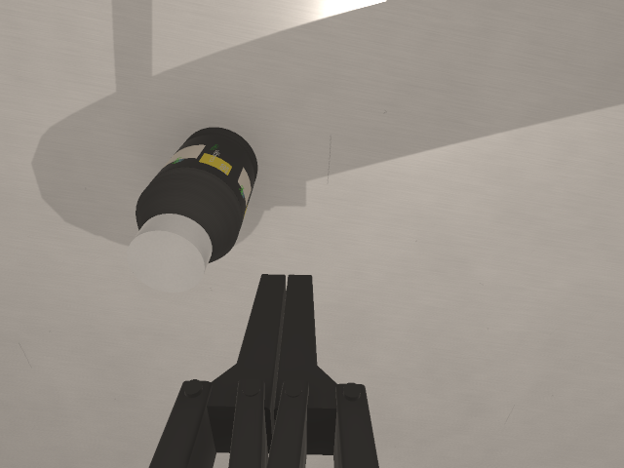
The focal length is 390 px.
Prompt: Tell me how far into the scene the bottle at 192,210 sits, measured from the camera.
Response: 16.1 centimeters

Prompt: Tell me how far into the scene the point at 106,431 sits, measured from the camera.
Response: 38.9 centimeters

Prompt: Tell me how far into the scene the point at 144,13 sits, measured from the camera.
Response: 19.6 centimeters

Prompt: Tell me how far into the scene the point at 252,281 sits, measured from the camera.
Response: 28.6 centimeters

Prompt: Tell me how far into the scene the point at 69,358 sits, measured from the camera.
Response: 33.2 centimeters

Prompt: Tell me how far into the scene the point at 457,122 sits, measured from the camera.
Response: 22.3 centimeters

